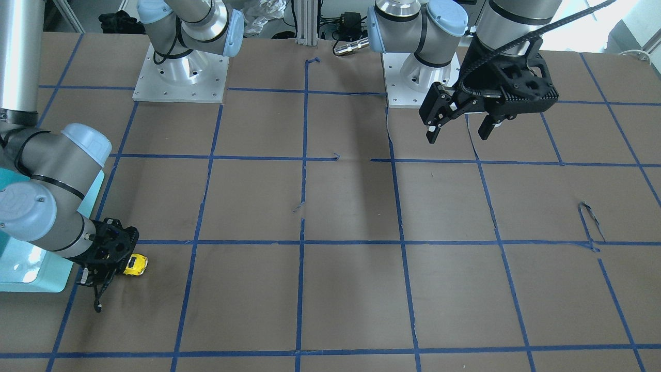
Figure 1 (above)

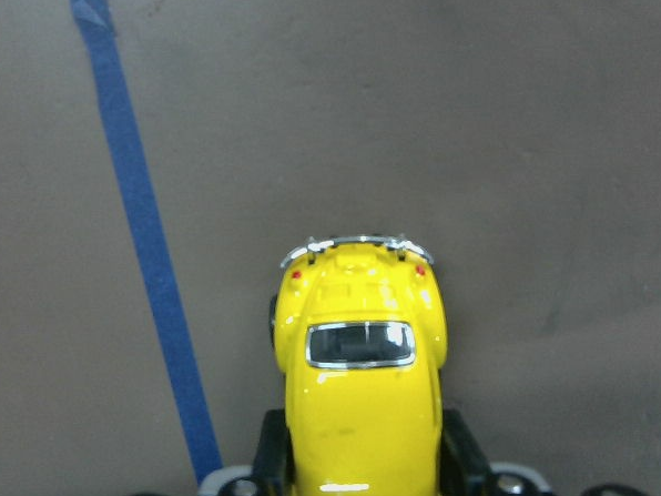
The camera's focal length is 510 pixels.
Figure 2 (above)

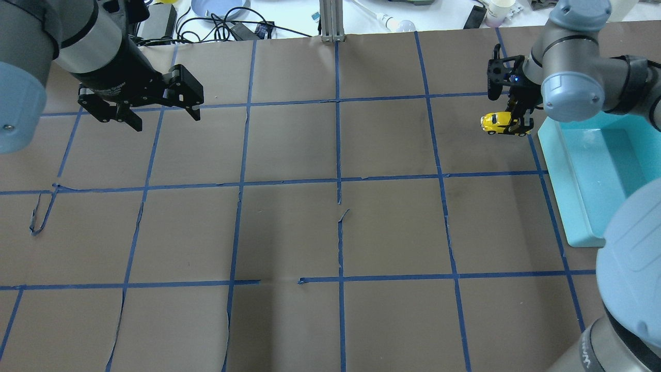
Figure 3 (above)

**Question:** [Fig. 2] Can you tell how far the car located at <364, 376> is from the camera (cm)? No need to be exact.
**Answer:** 13

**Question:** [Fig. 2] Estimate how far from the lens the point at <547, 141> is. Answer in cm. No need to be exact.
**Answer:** 14

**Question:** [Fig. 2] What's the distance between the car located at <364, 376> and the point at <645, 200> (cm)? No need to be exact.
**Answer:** 9

